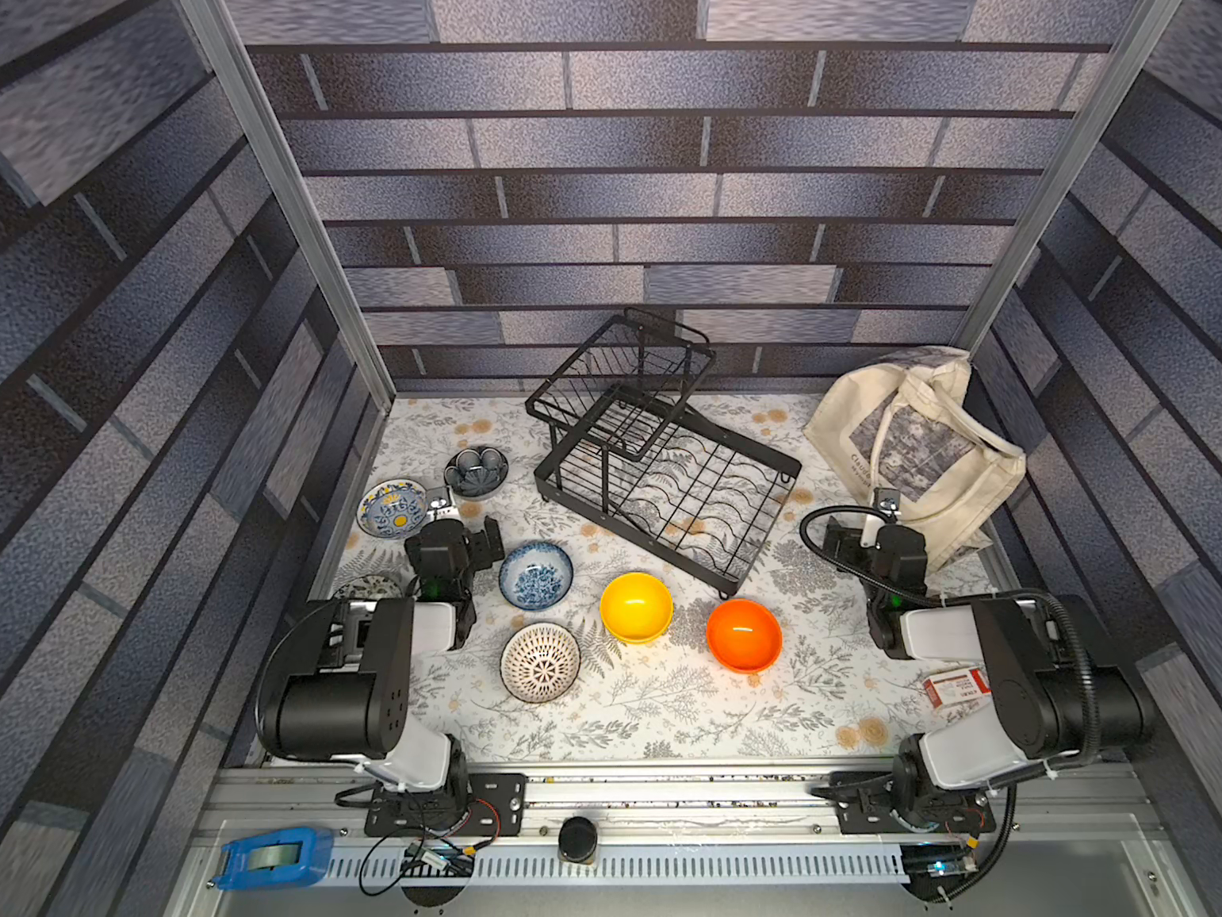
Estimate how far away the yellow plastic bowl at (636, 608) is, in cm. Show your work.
True size ≈ 11.5 cm
Edges: (599, 608), (673, 608)
Size in the image = 673 − 599 = 74 px
Focal length ≈ 580 px
Depth = focal length × true size / size in the image = 580 × 11.5 / 74 = 90.1 cm
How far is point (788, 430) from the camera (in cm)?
118.0
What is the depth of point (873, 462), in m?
0.988
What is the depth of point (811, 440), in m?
1.157
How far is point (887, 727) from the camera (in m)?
0.820
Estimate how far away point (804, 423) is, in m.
1.181
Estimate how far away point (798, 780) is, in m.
0.789
